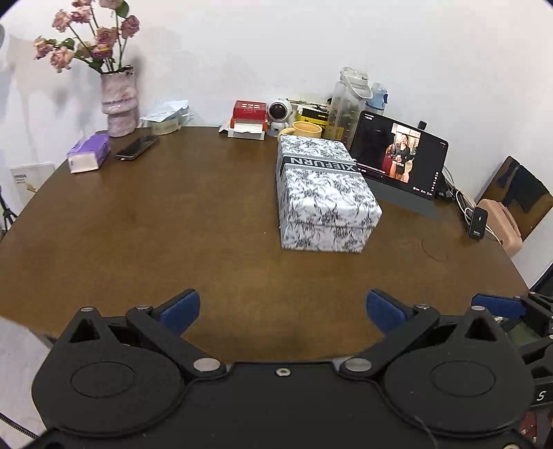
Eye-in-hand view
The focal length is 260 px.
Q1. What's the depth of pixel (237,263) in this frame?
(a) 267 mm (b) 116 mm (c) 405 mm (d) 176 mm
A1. c

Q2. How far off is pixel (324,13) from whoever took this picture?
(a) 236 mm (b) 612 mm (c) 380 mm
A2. b

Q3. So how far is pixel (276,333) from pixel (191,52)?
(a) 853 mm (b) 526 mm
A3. a

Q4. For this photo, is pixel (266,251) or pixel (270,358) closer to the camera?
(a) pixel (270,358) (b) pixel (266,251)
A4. a

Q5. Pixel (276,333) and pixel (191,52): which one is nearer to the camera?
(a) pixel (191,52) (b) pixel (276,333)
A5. b

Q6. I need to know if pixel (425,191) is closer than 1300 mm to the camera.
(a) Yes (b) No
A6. a

